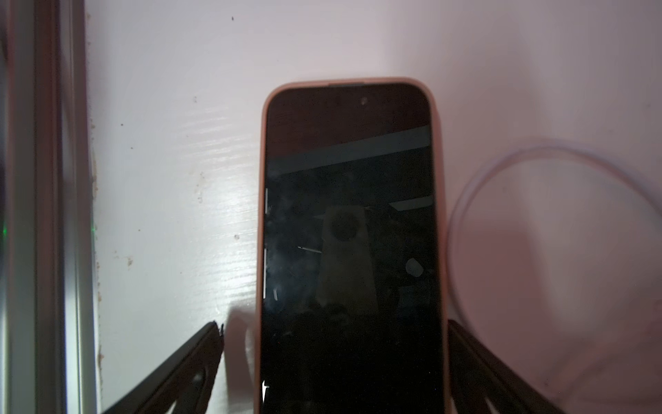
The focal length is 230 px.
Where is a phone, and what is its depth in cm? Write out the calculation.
Location: (349, 233)
Endpoints: (258, 247), (440, 245)
Size in the image = √((440 - 258)² + (247 - 245)²) = 182 px
True size ≈ 7.2 cm
Distance from the camera = focal length · true size / size in the image = 230 · 7.2 / 182 = 9.1 cm
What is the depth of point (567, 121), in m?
0.100
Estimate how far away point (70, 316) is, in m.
0.106
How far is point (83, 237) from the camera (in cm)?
11.0
